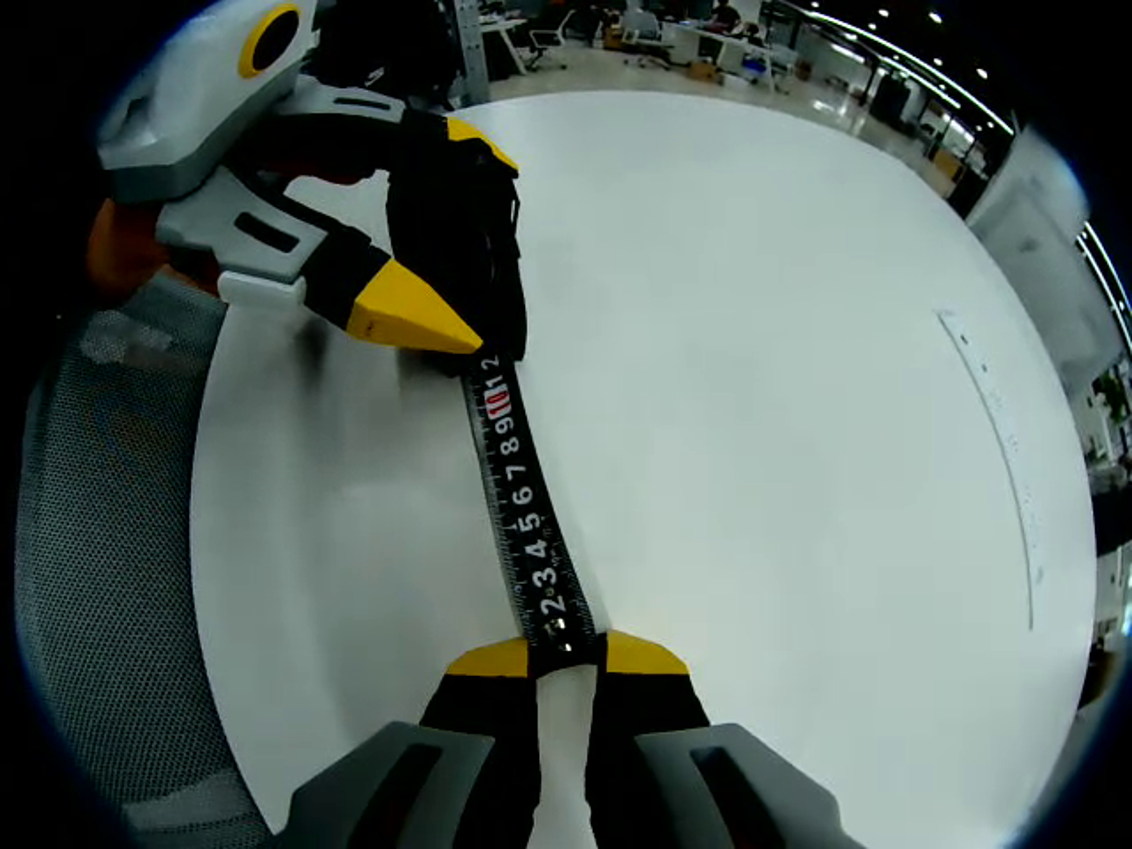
the tape measure at 543,588 grip opening (inches) = 0.8
camera depth of the tape measure at 543,588 (inches) = 4.3
